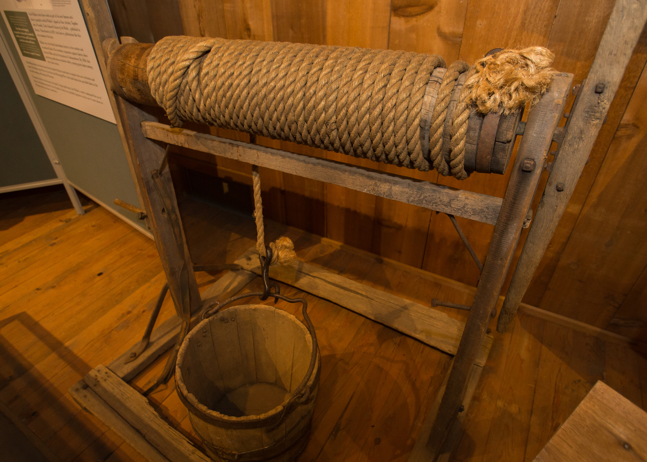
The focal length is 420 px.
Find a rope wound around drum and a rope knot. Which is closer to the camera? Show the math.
Rope wound around drum: at (344, 94), depth ≈ 92.4 cm
Rope knot: at (509, 80), depth ≈ 76.5 cm
Depths: 76.5 < 92.4
Closer: rope knot
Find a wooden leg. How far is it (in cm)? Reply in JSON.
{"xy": [502, 249], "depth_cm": 91.8}
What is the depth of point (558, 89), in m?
0.77
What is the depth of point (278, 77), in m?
1.00
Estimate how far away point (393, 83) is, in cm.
88.6
